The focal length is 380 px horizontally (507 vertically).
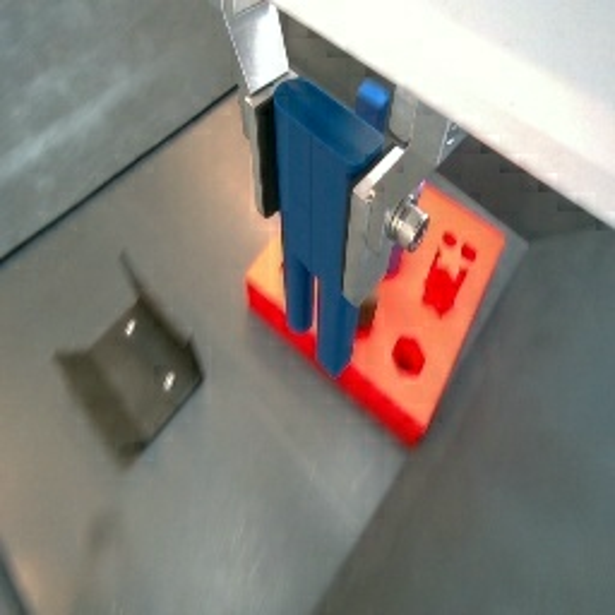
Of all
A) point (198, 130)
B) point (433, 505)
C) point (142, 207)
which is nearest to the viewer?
point (433, 505)

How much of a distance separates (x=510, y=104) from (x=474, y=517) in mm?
306

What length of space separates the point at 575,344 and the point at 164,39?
0.63 meters

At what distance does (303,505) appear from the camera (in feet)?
1.24

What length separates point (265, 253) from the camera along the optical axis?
0.44 meters

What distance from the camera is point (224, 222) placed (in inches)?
20.75

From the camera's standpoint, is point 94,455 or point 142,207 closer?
point 94,455

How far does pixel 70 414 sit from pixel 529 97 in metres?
0.47

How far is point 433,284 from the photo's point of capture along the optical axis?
1.302 feet

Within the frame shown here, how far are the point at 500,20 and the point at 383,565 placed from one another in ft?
1.10

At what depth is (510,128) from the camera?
65 mm

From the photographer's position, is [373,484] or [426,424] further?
[373,484]

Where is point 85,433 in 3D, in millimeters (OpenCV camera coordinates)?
(-232, 102, 402)

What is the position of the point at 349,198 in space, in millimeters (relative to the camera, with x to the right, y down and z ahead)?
(15, -25, 115)

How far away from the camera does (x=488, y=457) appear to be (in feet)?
1.09

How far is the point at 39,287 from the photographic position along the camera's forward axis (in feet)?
1.56

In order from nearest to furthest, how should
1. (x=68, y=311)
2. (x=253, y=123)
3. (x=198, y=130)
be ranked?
1. (x=253, y=123)
2. (x=68, y=311)
3. (x=198, y=130)

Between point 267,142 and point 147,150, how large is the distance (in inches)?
20.23

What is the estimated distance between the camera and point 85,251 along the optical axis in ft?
1.64

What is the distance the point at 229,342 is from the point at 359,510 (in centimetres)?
20.3

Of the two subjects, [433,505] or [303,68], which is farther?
[303,68]

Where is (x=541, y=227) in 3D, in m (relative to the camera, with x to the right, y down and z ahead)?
(0.328, -0.082, 0.504)

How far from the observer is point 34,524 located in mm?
364
